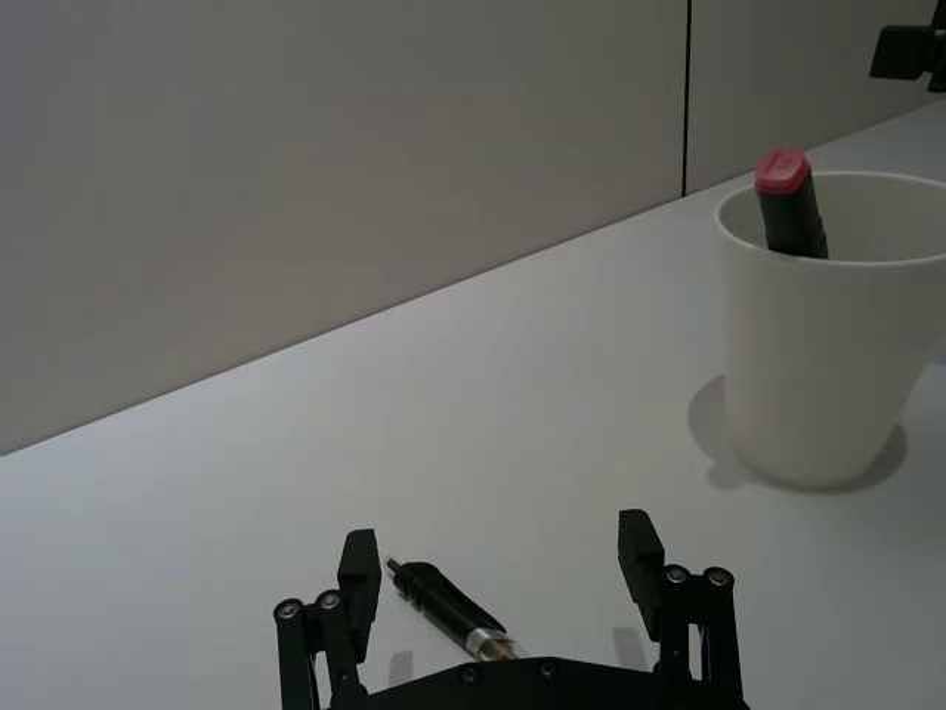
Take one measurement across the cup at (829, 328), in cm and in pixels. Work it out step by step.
Real span ≈ 14.0 cm
Edge pixels: (829, 172), (829, 485)
Apparent span = 485 - 172 = 313 px
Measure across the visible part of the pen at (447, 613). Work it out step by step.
Real span ≈ 1.6 cm
Edge pixels: (438, 625), (464, 595)
Apparent span = √((464 - 438)² + (625 - 595)²) = 40 px
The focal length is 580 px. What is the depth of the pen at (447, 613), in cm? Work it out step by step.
Depth = focal length · real span / apparent span = 580 · 1.6 / 40 = 23.2 cm
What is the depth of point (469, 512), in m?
0.295
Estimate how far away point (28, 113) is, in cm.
30.9
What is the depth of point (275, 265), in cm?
40.6
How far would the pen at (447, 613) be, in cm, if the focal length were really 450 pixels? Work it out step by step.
Depth = focal length · real span / apparent span = 450 · 1.6 / 40 = 18.0 cm
